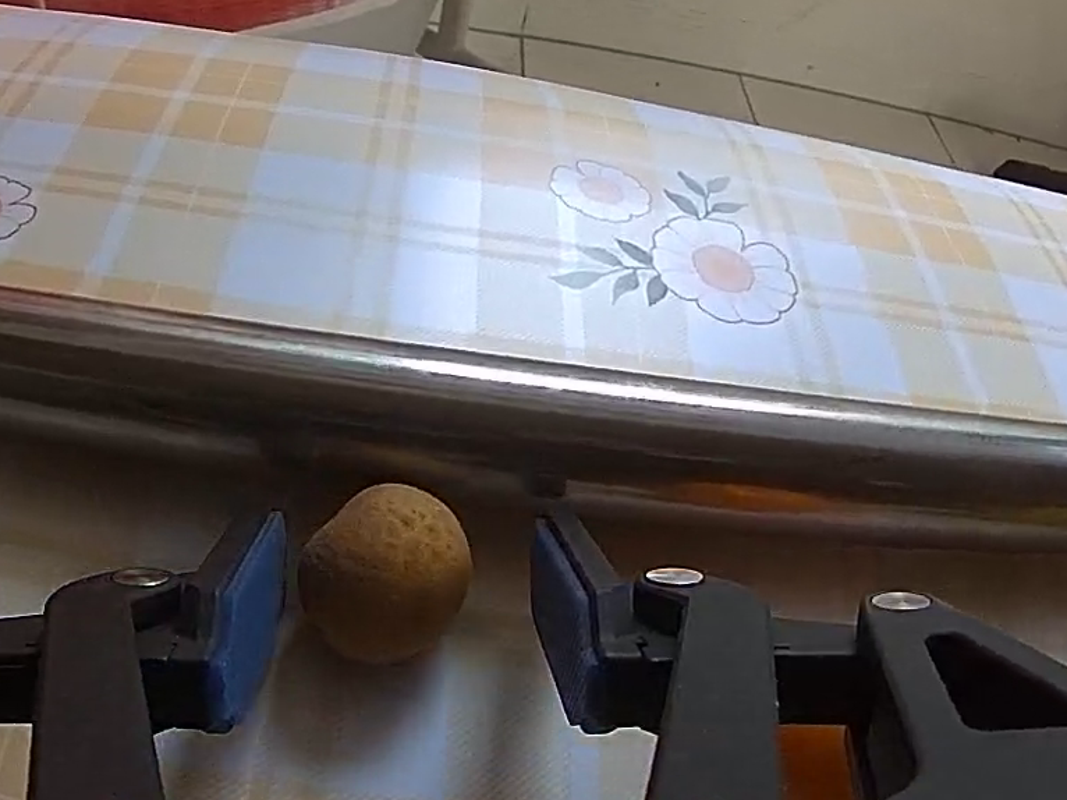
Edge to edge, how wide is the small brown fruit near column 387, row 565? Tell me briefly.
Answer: 1.1 inches, roughly.
